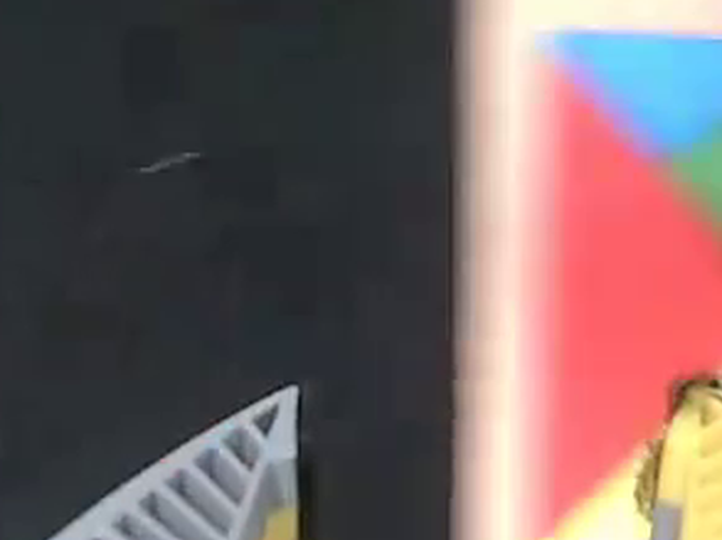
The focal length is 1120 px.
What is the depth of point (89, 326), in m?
0.208
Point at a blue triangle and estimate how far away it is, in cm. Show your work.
Position in the image: (669, 87)
Opposite edges: (665, 150), (673, 34)
Size in the image = √((673 - 665)² + (150 - 34)²) = 116 px
True size ≈ 2.1 cm
Distance = focal length · true size / size in the image = 1120 · 2.1 / 116 = 20.3 cm
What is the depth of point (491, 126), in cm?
21.0
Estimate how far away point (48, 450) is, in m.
0.209
